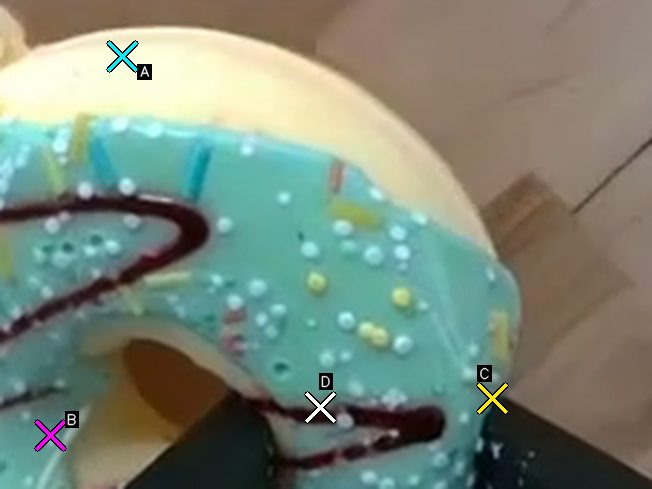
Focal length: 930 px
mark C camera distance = 9.6 cm
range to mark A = 9.5 cm
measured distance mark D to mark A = 4.1 cm
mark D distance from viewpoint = 9.2 cm
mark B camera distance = 10.8 cm
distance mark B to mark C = 5.2 cm
